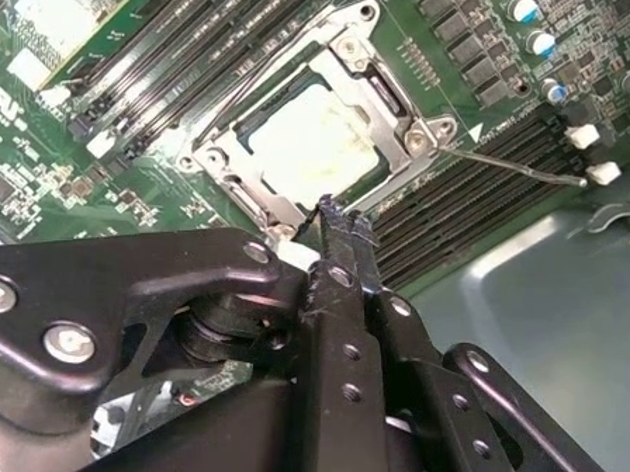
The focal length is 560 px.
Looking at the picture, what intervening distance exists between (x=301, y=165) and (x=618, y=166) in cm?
13.5

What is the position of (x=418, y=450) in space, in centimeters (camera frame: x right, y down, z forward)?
(1.6, 3.4, 8.6)

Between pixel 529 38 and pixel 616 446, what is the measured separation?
0.478 ft

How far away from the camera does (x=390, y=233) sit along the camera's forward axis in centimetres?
25.5

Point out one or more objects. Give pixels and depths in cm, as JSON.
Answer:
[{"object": "cpu cover", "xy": [394, 100], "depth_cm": 22.4}]

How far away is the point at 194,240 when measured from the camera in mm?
104

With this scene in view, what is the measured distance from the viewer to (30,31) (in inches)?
8.35

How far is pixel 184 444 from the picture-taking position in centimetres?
6.6

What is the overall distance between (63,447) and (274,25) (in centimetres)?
18.0

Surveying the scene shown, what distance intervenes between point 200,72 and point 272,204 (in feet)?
0.199

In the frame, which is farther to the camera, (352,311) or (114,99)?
(114,99)

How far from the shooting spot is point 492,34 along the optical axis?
215mm

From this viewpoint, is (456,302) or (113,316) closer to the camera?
(113,316)

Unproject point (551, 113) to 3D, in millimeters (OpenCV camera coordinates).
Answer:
(93, -48, 225)

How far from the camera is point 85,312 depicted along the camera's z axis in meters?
0.073

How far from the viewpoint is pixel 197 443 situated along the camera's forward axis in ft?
0.221

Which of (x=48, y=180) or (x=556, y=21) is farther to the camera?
(x=48, y=180)

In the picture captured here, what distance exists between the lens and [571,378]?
19.1cm
